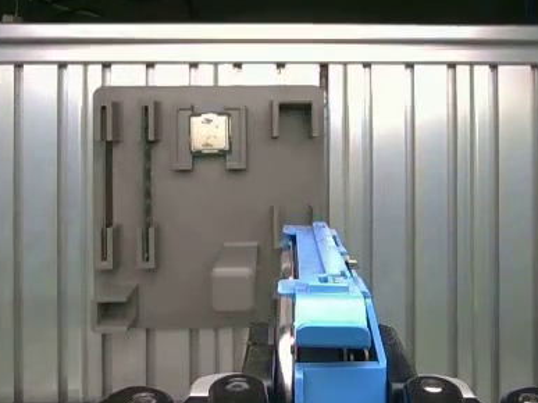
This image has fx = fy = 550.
- What does the grey holder tray measure across?
- about 205mm
- At what distance from the camera does the grey holder tray appear?
- about 492mm
